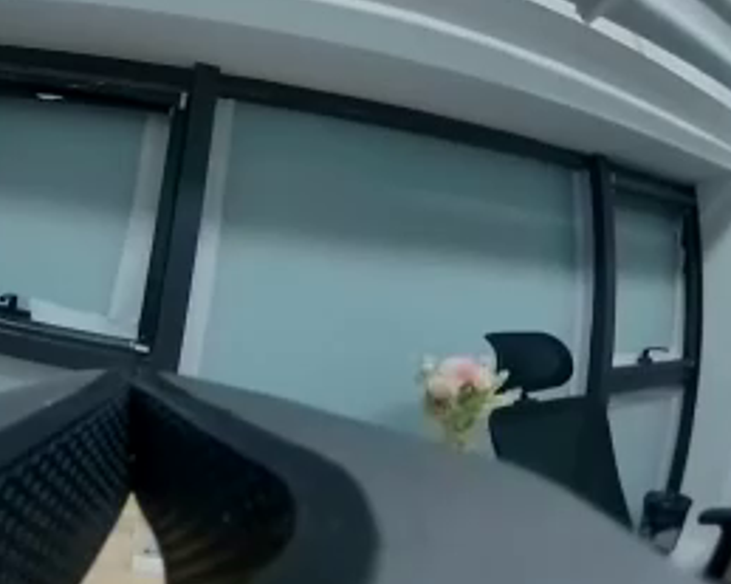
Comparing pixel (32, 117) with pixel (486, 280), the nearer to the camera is pixel (32, 117).
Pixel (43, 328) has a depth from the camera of nine hundred sixty-two millimetres.
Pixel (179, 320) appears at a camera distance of one thousand ninety-one millimetres.
